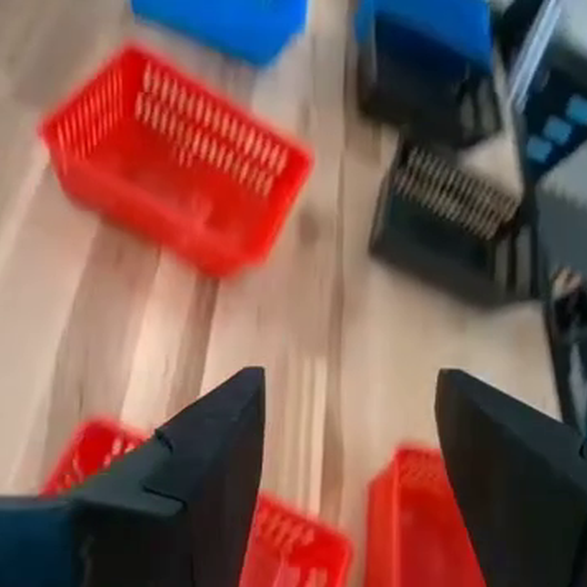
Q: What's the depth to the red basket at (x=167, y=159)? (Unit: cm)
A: 40.3 centimeters.
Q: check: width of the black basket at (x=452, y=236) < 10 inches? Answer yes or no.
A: Yes.
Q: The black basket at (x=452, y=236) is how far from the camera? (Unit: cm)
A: 50.9 centimeters.
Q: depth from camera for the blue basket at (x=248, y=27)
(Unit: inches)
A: 18.0 inches.
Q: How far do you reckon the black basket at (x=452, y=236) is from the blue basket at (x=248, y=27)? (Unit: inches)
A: 10.3 inches.
